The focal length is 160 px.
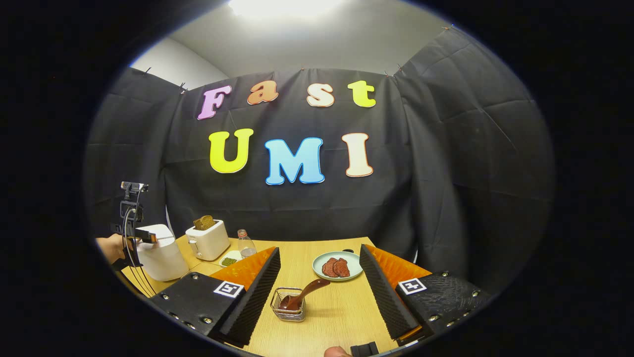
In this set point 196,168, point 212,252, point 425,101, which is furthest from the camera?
point 196,168

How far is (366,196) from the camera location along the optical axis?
877 millimetres

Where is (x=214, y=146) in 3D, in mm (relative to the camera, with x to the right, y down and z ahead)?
(-702, -271, 896)

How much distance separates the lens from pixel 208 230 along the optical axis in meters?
0.56

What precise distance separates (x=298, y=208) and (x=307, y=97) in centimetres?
82.2

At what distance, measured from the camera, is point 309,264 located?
57.1cm

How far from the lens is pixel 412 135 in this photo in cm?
79.4

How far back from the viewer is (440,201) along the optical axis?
1.984 feet

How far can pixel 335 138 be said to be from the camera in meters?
0.92

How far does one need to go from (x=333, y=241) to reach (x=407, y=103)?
1.11m

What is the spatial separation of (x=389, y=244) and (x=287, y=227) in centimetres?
62.8

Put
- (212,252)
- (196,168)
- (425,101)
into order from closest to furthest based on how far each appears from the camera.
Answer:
(212,252), (425,101), (196,168)

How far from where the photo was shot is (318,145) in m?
0.92

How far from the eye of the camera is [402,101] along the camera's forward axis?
0.89 meters

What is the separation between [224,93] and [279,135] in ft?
2.23

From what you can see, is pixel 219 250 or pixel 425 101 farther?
pixel 425 101

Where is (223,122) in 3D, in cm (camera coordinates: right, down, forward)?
(-66.2, -46.6, 90.7)

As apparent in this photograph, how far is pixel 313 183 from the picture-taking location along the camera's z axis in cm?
90.9

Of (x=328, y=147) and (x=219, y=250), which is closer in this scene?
(x=219, y=250)

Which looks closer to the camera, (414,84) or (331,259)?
(331,259)

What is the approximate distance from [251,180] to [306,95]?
0.74 metres

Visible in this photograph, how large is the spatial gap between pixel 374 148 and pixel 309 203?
0.53 m

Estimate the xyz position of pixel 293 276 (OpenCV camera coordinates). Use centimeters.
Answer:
(-8.8, 39.5, 47.8)
